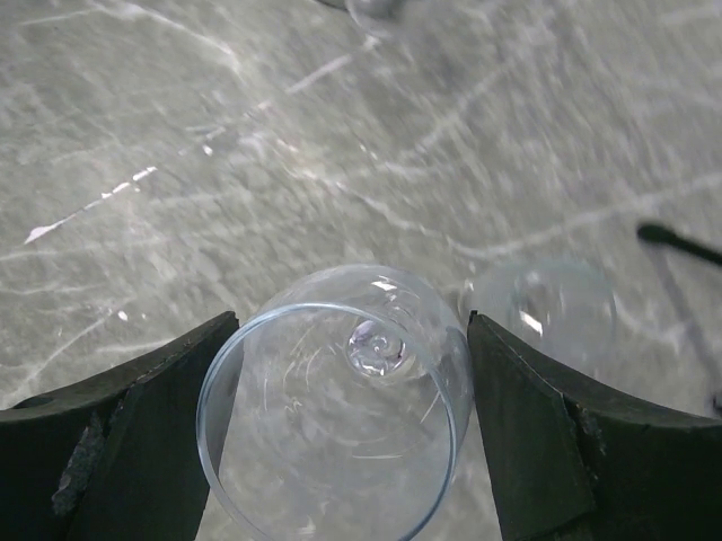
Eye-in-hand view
Input: Check whether the distance from the camera to the point at (65, 338) is below 80 centimetres. Reply YES or NO.
Output: YES
Input: How far back from the point at (531, 425) is the point at (279, 53) along the optical axis? A rough figure will do. Say it as you would aloud.
Output: twenty-six centimetres
Input: Give the depth of the point at (670, 123) relative to the camera. A rough figure will do. Say it as you would aloud.
Output: thirty-nine centimetres
